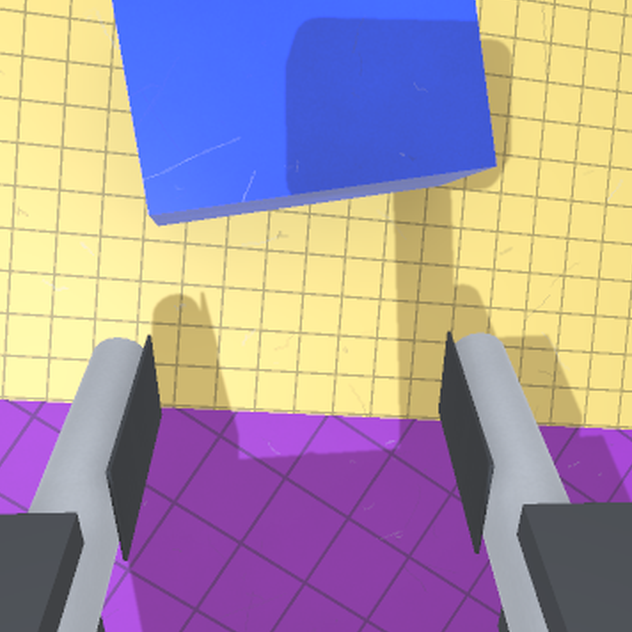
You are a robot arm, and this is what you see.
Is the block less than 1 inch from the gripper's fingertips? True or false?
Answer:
false
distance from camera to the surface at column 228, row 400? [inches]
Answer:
About 8.7 inches from the camera.
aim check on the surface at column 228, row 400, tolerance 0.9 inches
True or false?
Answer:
false
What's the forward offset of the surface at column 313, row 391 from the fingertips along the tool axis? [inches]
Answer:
Close to 1.6 inches.
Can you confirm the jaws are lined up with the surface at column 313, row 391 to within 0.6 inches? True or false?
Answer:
false
